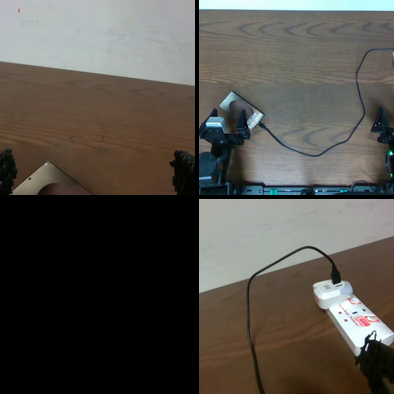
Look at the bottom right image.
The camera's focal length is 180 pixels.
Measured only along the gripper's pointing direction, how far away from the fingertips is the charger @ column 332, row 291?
~23.7 cm
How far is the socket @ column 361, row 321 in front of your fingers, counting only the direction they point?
~18.0 cm
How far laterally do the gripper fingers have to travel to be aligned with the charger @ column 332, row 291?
Right: 11.1 cm
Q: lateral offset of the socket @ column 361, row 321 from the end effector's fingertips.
Right: 14.8 cm
